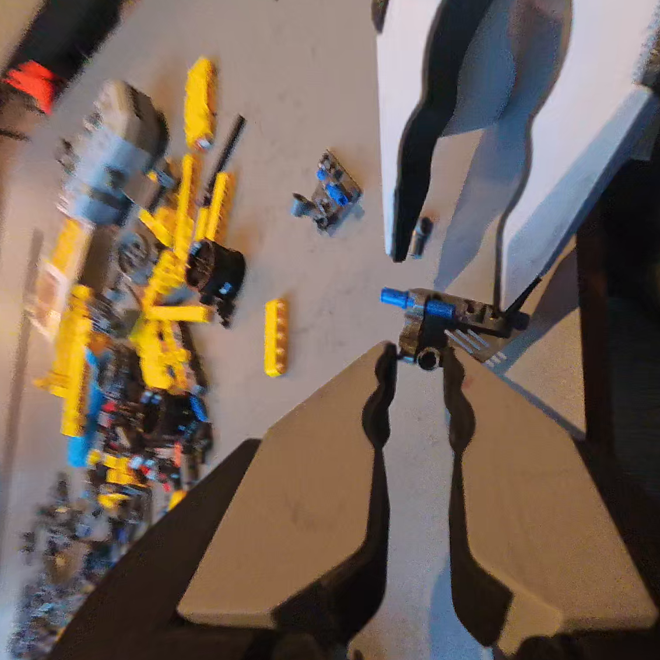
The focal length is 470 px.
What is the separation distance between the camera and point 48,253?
1.890 feet

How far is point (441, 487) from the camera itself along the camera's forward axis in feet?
0.535

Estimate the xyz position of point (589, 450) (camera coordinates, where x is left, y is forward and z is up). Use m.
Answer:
(-0.051, 0.081, -0.024)

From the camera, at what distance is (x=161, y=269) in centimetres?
35.0

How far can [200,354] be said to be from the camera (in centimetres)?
30.8

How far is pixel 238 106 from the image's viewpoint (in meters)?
0.336

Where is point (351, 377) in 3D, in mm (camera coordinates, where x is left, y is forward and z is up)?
(-6, 115, -13)

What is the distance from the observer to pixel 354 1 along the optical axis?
0.270 meters

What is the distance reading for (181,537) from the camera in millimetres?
77

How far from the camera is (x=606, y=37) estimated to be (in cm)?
10.4

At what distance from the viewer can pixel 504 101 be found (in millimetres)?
179

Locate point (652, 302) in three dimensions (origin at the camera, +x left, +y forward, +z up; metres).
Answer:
(-0.167, 0.218, 0.013)

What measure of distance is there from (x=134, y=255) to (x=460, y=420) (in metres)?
0.324
